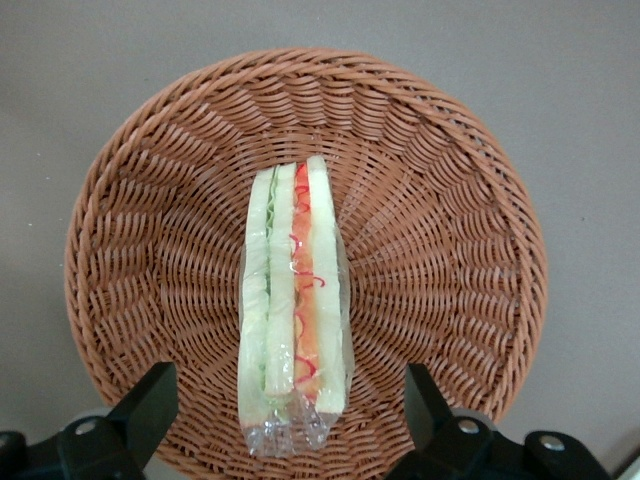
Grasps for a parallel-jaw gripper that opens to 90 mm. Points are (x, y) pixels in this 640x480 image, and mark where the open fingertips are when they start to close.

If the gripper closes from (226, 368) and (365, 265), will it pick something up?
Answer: No

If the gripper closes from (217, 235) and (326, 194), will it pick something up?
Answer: No

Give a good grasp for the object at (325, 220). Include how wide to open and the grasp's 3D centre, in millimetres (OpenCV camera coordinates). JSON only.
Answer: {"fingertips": [[206, 324], [384, 312]], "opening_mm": 88, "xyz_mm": [-14, 36, 189]}

